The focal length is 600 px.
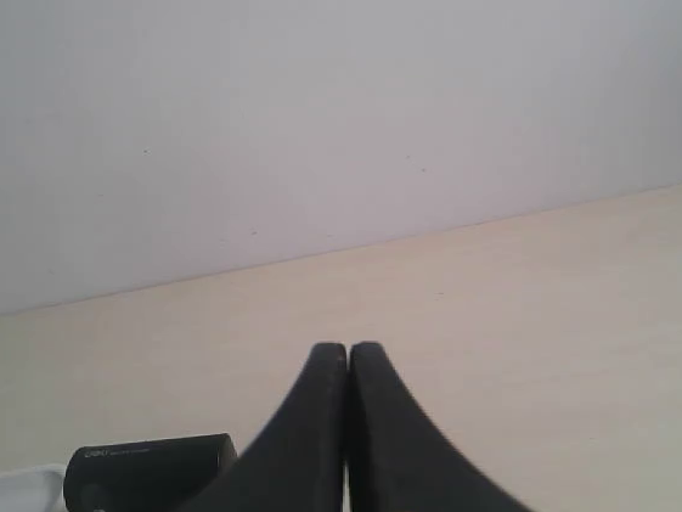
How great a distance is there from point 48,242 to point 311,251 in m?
0.274

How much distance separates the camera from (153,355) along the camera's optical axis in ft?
1.871

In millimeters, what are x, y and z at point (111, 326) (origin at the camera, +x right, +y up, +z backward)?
(-239, -73, -634)

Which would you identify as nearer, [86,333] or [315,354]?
[315,354]

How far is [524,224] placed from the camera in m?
0.654

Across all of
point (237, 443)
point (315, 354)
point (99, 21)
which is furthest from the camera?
point (99, 21)

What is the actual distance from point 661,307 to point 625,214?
0.173 m

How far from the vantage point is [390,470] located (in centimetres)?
7.6

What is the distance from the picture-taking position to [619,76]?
23.35 inches

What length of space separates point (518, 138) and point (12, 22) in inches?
19.17

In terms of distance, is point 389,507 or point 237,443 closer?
point 389,507

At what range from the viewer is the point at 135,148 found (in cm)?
58.5

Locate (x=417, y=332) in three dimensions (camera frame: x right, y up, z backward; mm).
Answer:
(66, -66, -520)

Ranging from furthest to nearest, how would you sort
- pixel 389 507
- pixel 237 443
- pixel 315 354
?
pixel 237 443 > pixel 315 354 > pixel 389 507

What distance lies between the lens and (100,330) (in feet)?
2.078

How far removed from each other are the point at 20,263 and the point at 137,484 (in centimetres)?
38.5

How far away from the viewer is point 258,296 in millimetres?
631

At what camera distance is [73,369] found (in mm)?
578

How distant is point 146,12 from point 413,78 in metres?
0.252

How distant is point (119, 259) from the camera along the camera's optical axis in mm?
649

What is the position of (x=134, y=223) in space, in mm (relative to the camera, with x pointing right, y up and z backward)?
(-215, 35, -627)

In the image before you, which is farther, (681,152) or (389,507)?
(681,152)
